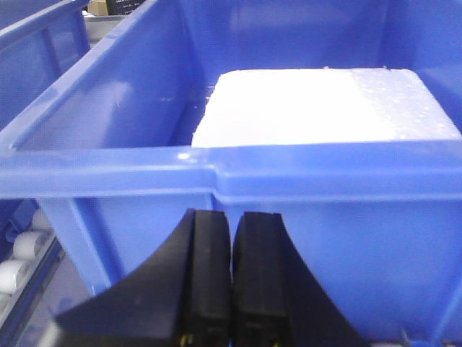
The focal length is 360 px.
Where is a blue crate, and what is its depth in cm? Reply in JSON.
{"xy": [289, 181], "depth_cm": 15.1}
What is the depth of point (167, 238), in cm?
9.9
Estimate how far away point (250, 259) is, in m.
0.09
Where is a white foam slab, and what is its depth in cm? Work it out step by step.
Pixel: (317, 108)
Endpoints: (205, 109), (437, 101)
Size in the image = √((437 − 205)² + (109 − 101)²) = 232 px
True size ≈ 24.7 cm
Depth = focal length × true size / size in the image = 360 × 24.7 / 232 = 38.3 cm
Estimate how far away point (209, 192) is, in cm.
16.8
